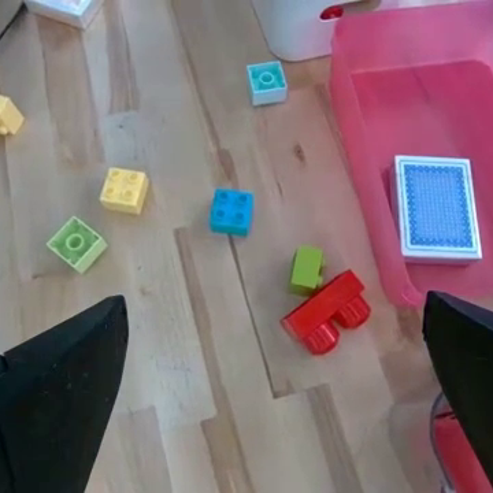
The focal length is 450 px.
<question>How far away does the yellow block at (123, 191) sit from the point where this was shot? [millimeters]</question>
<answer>Around 371 millimeters.</answer>
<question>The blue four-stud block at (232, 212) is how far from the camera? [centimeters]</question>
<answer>Around 36.5 centimeters.</answer>
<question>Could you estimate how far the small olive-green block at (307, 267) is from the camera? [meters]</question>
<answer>Around 0.339 meters.</answer>
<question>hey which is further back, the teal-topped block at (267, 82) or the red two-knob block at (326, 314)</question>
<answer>The teal-topped block.</answer>
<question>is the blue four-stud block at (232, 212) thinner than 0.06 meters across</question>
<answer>Yes.</answer>
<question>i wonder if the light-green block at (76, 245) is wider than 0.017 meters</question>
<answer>Yes.</answer>
